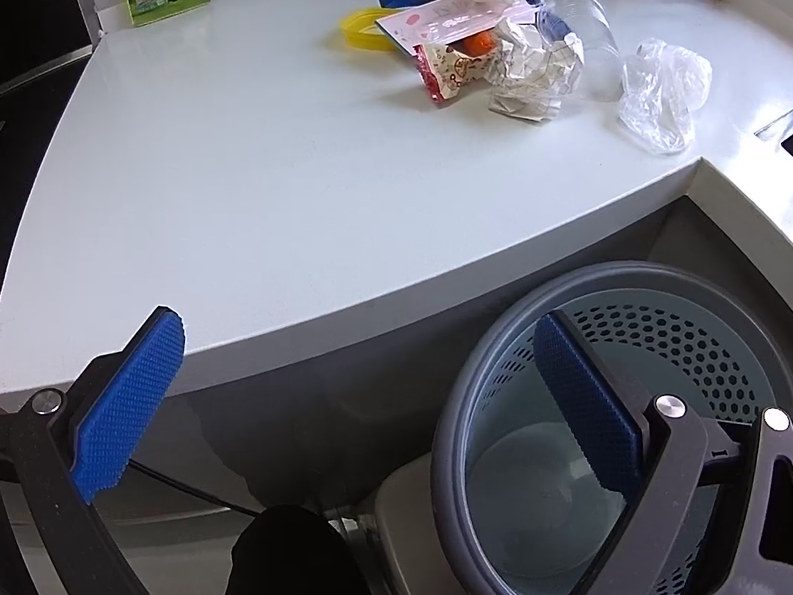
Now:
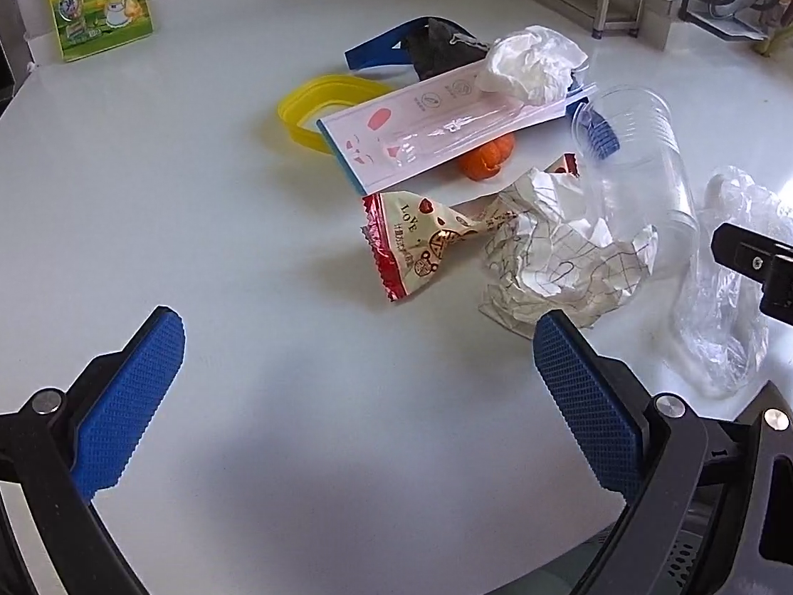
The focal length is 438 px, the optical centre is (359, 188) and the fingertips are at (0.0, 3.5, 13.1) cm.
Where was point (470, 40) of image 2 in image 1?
out of view
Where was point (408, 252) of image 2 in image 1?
[442, 75]
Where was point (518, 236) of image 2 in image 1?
[503, 52]
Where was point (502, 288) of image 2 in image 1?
[499, 84]
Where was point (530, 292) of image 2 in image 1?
[515, 80]
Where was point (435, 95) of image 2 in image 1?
[446, 7]
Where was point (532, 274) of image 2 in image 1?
[515, 74]
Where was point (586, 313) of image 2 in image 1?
[548, 85]
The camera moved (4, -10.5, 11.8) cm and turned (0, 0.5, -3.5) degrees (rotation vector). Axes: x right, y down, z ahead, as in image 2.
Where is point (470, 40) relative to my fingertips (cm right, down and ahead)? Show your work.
In image 1: out of view, so can't triangulate
Depth ≈ 28.3 cm
Right of the camera ≈ 7.7 cm
Down from the camera ≈ -10.2 cm
From the fingertips = (right, down, depth) - fingertips = (7.7, -10.2, 28.3) - (0.0, 3.5, 13.1) = (7.7, -13.7, 15.2) cm
Would the fingertips close on that exact spot? no
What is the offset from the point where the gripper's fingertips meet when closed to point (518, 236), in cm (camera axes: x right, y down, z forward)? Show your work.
In image 1: (503, 52)
Lens distortion: too large to triangulate
Depth ≈ 15.7 cm
Right of the camera ≈ 6.0 cm
Down from the camera ≈ 1.8 cm
From the fingertips = (right, down, depth) - fingertips = (6.0, 1.8, 15.7) - (0.0, 3.5, 13.1) = (6.0, -1.7, 2.6) cm
Would the fingertips close on that exact spot? no
